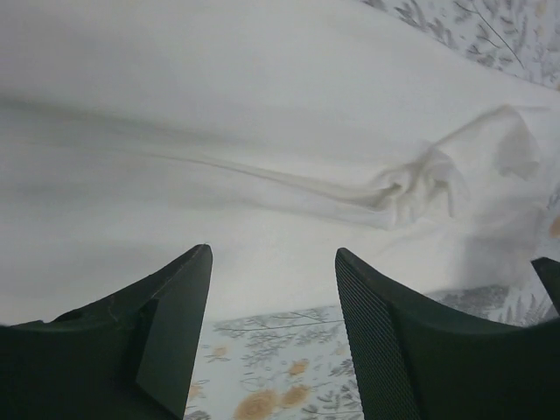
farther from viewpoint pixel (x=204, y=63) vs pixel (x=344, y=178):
Pixel (x=344, y=178).
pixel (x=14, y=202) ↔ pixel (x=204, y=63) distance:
12.5 centimetres.
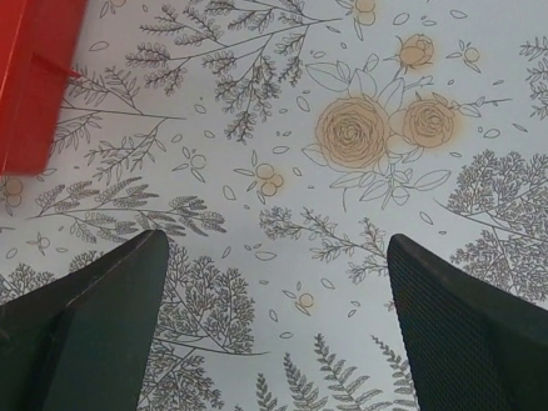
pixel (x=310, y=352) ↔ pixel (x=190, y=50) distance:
17.6 centimetres.
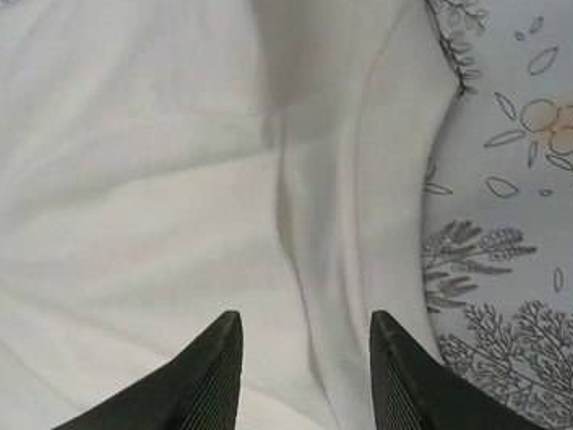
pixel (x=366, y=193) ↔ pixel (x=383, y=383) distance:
9.9 centimetres.
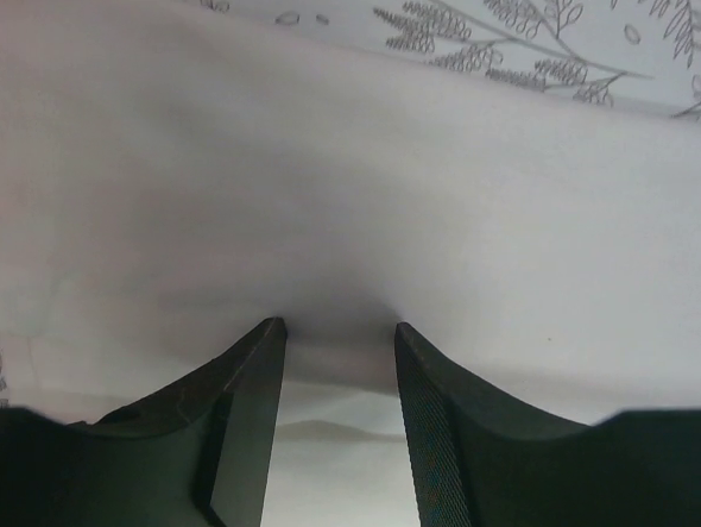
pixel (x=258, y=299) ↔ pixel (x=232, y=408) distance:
6.6 centimetres.
